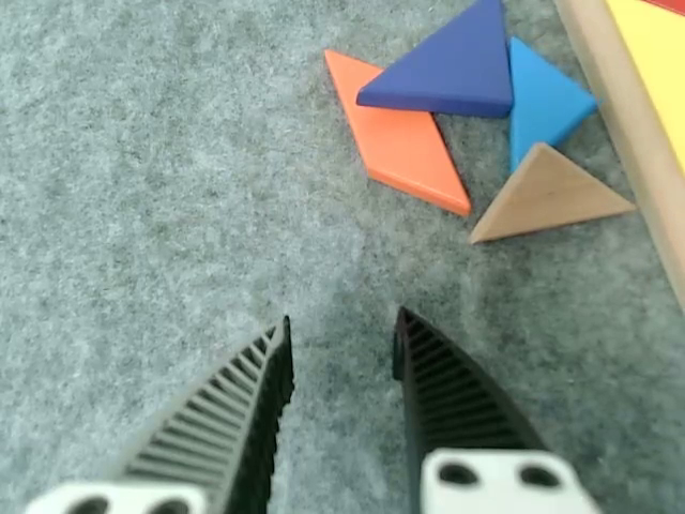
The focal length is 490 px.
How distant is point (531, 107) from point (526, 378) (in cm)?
7.6

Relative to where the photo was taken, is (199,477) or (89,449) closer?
(199,477)

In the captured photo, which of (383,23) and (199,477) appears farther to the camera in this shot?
(383,23)

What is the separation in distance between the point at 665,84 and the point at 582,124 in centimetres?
2.4

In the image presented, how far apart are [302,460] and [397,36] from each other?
134 mm

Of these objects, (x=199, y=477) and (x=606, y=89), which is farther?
(x=606, y=89)

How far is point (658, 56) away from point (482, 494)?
0.139 metres

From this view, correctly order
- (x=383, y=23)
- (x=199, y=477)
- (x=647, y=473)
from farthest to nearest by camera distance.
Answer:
1. (x=383, y=23)
2. (x=647, y=473)
3. (x=199, y=477)

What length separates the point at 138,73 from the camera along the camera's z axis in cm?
16.7

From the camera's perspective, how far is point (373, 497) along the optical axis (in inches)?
5.12

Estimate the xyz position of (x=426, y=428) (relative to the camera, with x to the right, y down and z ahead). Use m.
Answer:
(0.017, 0.031, 0.085)

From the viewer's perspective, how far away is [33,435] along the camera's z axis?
0.145 meters

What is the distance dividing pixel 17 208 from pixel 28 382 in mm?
56

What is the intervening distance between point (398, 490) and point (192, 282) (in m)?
0.083

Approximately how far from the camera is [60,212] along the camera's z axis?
158mm

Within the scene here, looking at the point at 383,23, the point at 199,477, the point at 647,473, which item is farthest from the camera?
the point at 383,23

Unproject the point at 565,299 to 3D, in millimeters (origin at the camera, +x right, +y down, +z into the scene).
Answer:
(65, 13, 135)

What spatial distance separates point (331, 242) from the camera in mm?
147

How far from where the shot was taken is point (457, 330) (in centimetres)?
13.7

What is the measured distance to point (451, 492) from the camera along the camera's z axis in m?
0.069

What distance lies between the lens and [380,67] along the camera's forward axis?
0.154 m

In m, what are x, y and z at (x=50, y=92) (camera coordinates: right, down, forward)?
(-0.097, -0.055, 0.170)

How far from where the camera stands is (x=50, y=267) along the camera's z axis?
6.10 inches
